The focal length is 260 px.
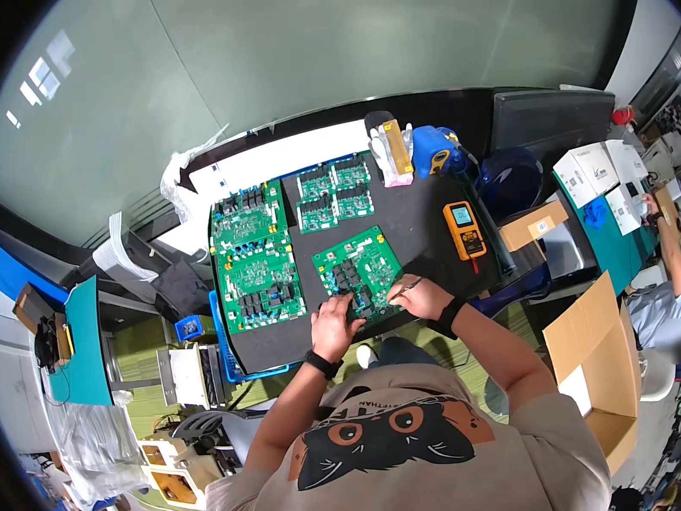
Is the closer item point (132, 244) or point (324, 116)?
point (324, 116)

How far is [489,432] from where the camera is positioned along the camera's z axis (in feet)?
0.592

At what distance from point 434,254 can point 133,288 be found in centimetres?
148.9

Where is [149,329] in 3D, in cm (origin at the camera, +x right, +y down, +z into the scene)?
(-140.4, 51.8, 146.6)

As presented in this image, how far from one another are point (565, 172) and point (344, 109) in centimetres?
89.9

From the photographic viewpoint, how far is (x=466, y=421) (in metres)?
0.202

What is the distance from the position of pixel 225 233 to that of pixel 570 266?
1365mm

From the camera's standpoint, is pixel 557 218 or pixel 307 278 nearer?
pixel 307 278

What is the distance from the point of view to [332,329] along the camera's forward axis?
468 mm

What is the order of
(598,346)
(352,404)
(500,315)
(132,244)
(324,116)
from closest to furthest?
(352,404) → (598,346) → (324,116) → (132,244) → (500,315)

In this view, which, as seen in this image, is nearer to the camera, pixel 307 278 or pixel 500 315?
pixel 307 278

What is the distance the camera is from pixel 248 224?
60.4cm

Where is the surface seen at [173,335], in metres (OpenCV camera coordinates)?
(-1.096, 0.507, 1.382)

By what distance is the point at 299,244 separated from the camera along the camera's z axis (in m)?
0.622

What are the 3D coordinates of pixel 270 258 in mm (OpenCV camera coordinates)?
(-168, 7, 610)

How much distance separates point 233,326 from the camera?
566 millimetres

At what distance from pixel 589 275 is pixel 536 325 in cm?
66.9

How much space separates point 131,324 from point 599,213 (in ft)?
8.572

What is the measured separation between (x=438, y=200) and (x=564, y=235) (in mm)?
834

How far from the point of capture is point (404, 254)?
592mm

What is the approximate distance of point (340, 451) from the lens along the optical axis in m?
0.211

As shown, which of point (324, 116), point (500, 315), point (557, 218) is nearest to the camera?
point (557, 218)

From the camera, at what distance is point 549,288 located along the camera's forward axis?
3.080ft
